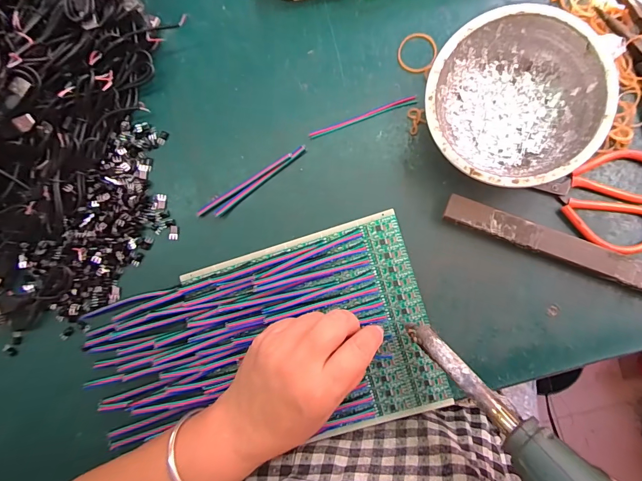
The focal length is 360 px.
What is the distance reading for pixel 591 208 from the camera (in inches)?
10.56

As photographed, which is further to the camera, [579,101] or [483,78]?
[483,78]

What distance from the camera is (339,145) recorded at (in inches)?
12.47

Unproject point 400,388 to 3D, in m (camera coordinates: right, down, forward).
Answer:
(0.067, 0.122, 0.293)

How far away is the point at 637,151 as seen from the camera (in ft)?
0.849

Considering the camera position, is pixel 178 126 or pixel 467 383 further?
pixel 178 126

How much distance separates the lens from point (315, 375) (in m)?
0.235

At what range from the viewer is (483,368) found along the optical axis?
28.3 centimetres

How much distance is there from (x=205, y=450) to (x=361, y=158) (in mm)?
249

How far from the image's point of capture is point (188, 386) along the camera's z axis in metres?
0.321

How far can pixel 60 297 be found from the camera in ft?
1.145

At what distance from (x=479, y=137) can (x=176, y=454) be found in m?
0.323

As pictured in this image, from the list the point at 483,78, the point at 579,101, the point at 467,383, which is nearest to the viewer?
the point at 467,383

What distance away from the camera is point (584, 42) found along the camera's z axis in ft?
0.778

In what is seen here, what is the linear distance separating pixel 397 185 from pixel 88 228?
0.270 metres

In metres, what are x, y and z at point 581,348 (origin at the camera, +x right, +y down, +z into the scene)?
(0.209, 0.086, 0.268)

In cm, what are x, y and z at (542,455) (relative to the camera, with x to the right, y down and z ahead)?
(12.0, 11.6, 18.3)

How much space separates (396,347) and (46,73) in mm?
370

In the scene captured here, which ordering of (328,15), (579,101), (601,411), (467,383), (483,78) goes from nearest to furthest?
(467,383), (579,101), (483,78), (328,15), (601,411)

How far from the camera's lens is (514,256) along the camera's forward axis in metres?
0.279

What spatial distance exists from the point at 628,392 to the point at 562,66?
1038 mm

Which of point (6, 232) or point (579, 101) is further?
point (6, 232)

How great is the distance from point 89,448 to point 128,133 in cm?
27.8
